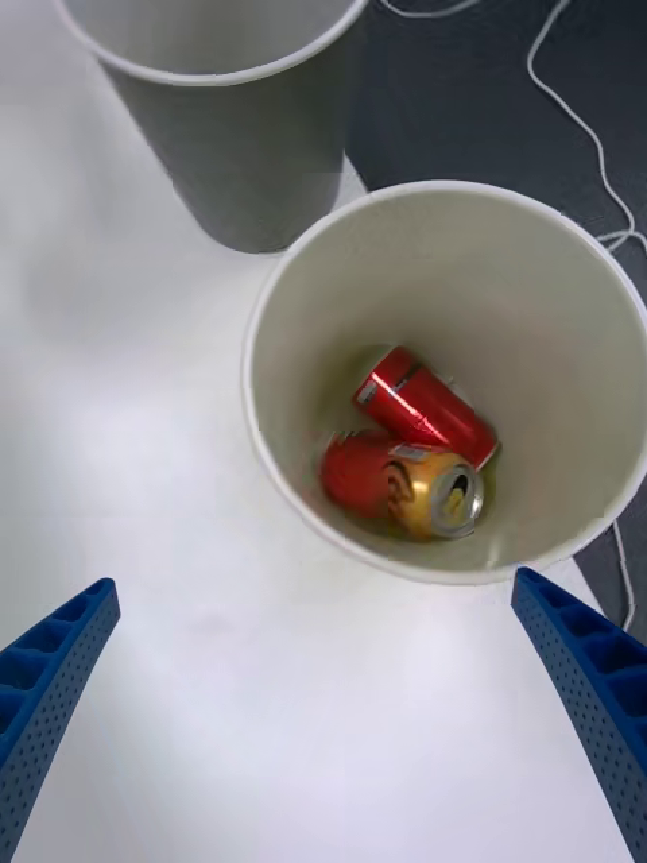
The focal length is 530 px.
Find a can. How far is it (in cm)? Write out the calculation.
Position in the image: (427, 492)
Endpoints: (391, 518), (414, 446)
Apparent size = sqrt((414 - 391)**2 + (518 - 446)**2) = 76 px
Real size ~ 5.4 cm
Depth = focal length * real size / apparent size = 530 * 5.4 / 76 = 37.7 cm
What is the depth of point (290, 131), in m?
0.371
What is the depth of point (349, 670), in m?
0.453
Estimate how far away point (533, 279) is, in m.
0.316
